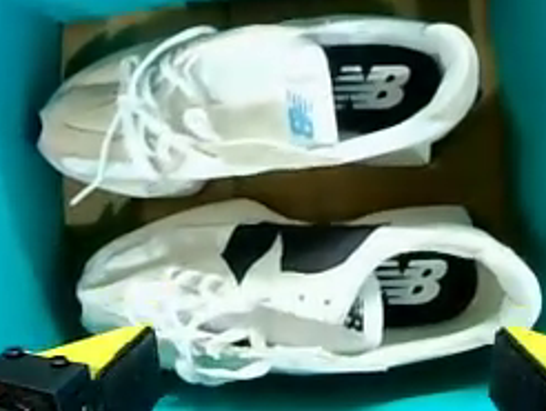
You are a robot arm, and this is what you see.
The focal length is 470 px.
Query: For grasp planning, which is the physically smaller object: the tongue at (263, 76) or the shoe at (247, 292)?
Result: the tongue
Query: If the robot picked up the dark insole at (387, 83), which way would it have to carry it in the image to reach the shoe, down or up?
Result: down
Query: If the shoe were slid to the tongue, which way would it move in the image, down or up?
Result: up
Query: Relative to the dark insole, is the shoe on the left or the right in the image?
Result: left
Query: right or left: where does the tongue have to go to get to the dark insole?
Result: right
